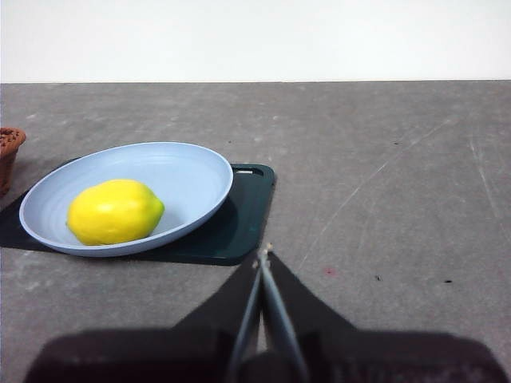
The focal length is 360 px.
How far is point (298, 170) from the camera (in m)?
0.431
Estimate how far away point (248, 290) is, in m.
0.098
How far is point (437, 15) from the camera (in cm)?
63.9
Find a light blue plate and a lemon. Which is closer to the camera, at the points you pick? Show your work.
Light blue plate: at (188, 175), depth ~ 40.6 cm
Lemon: at (117, 211), depth ~ 28.4 cm
Depths: 28.4 < 40.6
Answer: lemon
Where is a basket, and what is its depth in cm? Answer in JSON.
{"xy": [13, 137], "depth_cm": 39.5}
